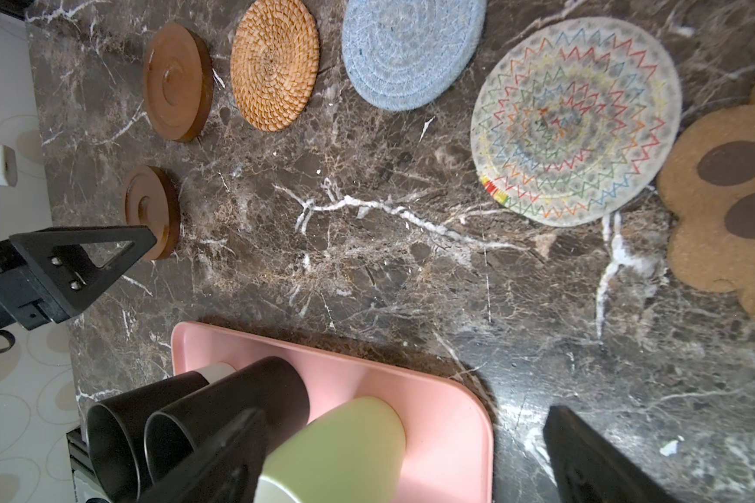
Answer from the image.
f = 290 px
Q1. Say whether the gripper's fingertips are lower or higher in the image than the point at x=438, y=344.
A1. In the image, the gripper's fingertips appear lower than the point at x=438, y=344.

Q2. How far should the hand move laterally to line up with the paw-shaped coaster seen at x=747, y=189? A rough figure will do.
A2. Estimate: 0.17m to the right.

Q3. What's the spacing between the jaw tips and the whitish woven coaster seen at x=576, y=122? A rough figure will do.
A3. I estimate 0.17m.

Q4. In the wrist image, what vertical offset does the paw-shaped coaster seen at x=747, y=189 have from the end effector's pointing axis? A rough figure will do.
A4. The paw-shaped coaster seen at x=747, y=189 is 0.05m up.

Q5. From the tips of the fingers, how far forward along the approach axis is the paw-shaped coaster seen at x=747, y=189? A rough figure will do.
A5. Still 0.08m.

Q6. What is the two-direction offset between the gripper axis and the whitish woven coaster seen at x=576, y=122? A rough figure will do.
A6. Shift 0.10m to the right and 0.08m up.

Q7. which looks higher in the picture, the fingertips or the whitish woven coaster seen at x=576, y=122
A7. The whitish woven coaster seen at x=576, y=122 is higher in the picture.

